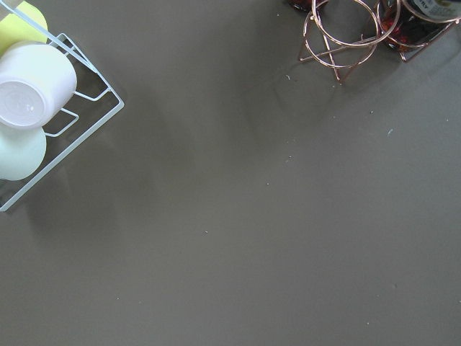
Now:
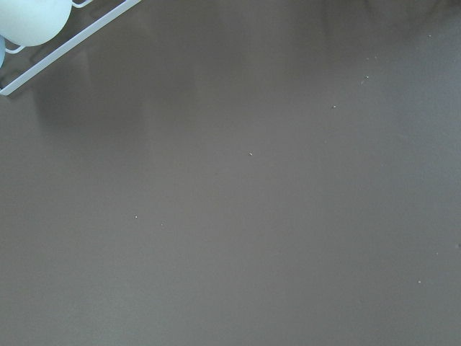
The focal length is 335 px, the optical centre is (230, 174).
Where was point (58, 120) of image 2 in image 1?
[47, 225]
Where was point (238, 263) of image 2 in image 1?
[209, 327]
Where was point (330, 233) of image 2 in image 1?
[283, 290]
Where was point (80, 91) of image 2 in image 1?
[63, 200]
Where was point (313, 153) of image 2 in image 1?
[258, 224]
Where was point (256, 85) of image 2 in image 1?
[202, 175]
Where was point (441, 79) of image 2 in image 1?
[350, 149]
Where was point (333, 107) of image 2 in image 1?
[267, 183]
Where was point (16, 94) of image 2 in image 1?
[13, 209]
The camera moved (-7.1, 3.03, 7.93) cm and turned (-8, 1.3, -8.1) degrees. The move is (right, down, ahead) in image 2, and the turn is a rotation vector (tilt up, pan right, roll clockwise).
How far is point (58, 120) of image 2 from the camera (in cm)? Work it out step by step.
In image 1: (47, 225)
Lens distortion: small
With the camera's turn undone = (47, 225) rotated by (8, -1.3, 8.1) degrees = (36, 151)
Parallax in y = 151 - 120 = 31 px
Pixels from centre = 151 - 174 = -23 px
Depth = (focal length * move down - pixels from centre * move ahead) / parallax = (335 * 3.03 - (-23) * 7.93) / 31 = (1015.05 - (-182.39)) / 31 = 1197.44 / 31 = 38.6 cm
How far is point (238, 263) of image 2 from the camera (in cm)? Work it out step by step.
In image 1: (209, 327)
Lens distortion: small
With the camera's turn undone = (209, 327) rotated by (8, -1.3, 8.1) degrees = (185, 269)
Parallax in x = 185 - 238 = -53 px
Pixels from centre = 185 - 230 = -45 px
Depth = (focal length * move right - pixels from centre * move ahead) / parallax = (335 * (-7.1) - (-45) * 7.93) / (-53) = (-2378.5 - (-356.85)) / (-53) = -2021.65 / (-53) = 38.1 cm
